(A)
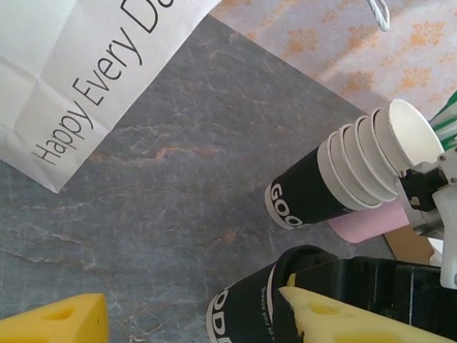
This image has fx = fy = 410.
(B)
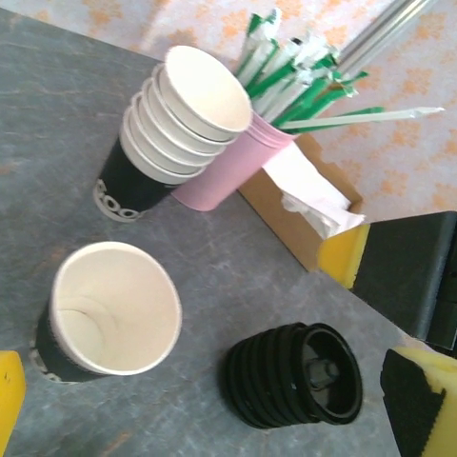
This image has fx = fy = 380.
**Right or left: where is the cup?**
Left

